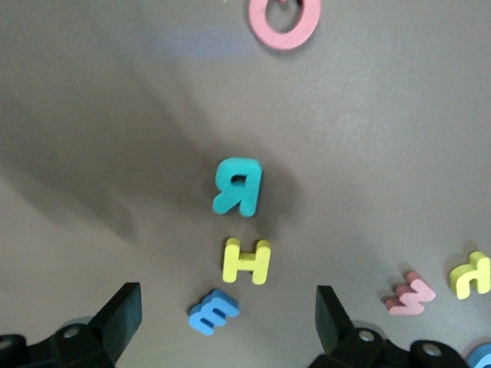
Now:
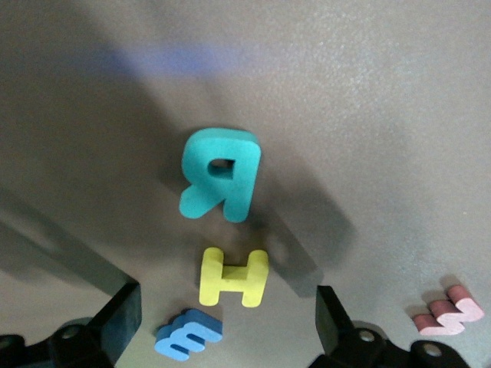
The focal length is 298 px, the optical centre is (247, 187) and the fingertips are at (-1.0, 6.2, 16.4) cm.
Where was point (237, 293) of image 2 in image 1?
[249, 272]
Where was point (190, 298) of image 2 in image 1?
[216, 278]
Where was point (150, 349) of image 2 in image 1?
[184, 327]
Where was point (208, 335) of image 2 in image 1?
[228, 310]
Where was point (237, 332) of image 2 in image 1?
[250, 307]
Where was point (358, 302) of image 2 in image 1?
[339, 288]
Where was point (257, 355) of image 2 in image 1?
[265, 329]
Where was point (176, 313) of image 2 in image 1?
[204, 294]
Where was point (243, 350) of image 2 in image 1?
[254, 324]
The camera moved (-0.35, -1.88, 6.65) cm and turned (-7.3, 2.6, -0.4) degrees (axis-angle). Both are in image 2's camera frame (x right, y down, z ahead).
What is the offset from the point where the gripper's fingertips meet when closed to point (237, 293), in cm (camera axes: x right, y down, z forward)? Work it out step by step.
Match in image 1: (249, 272)
Lens distortion: small
Without the rotation = (249, 272) rotated by (7.3, -2.6, 0.4) degrees = (235, 232)
Shift in y = 232 - 293 = -61 px
Pixels from centre = 232 - 187 = 45 px
Depth = (focal length · move down - pixels from centre · move ahead) / shift = (298 · (-1.88) - 45 · 6.65) / (-61) = (-560.24 - 299.25) / (-61) = -859.49 / (-61) = 14.1 cm
Right of the camera = (x - centre x) · depth / focal length = (237 - 247) · 14.1 / 298 = -0.5 cm
Down from the camera = (y - centre y) · depth / focal length = (293 - 187) · 14.1 / 298 = 5.0 cm
From the fingertips = (right, down, depth) - fingertips = (-0.5, 5.0, 14.1) - (-1.0, 6.2, 16.4) = (0.5, -1.2, -2.3) cm
Is that point where the fingertips would close? maybe
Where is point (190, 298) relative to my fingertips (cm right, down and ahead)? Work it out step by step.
Match in image 1: (216, 278)
Lens distortion: small
Without the rotation = (216, 278) rotated by (7.3, -2.6, 0.4) degrees = (203, 238)
Shift in y = 238 - 298 = -60 px
Pixels from centre = 238 - 187 = 51 px
Depth = (focal length · move down - pixels from centre · move ahead) / shift = (298 · (-1.88) - 51 · 6.65) / (-60) = (-560.24 - 339.15) / (-60) = -899.39 / (-60) = 15.0 cm
Right of the camera = (x - centre x) · depth / focal length = (190 - 247) · 15.0 / 298 = -2.9 cm
Down from the camera = (y - centre y) · depth / focal length = (298 - 187) · 15.0 / 298 = 5.6 cm
From the fingertips = (right, down, depth) - fingertips = (-2.9, 5.6, 15.0) - (-1.0, 6.2, 16.4) = (-1.9, -0.6, -1.4) cm
Is that point where the fingertips would close? yes
